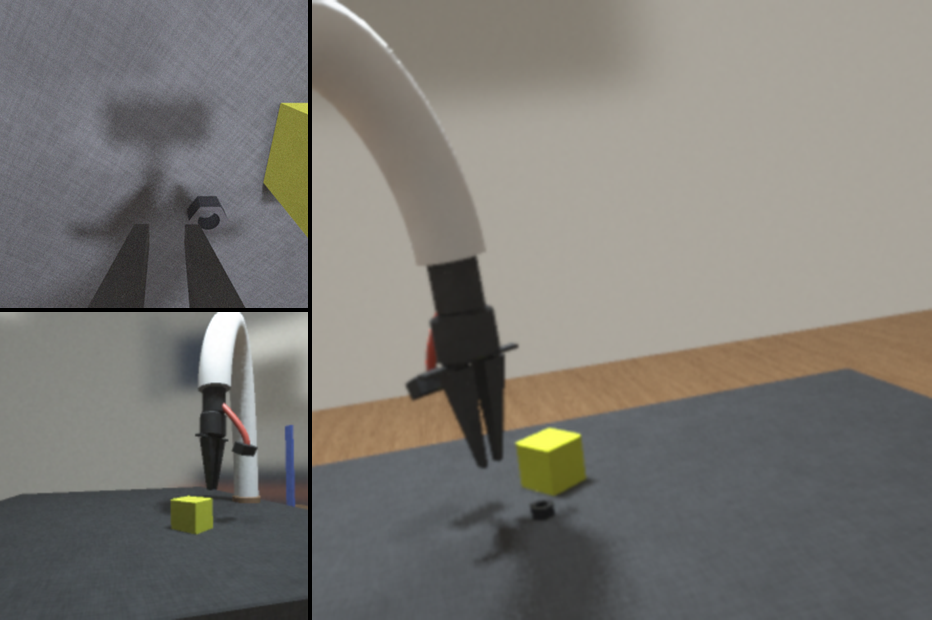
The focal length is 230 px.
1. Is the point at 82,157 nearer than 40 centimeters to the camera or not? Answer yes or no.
yes
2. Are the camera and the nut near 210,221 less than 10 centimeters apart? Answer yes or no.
no
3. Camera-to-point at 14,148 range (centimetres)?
16.0 centimeters
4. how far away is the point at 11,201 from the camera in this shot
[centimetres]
17.8 centimeters
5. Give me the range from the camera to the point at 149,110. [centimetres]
14.7 centimeters
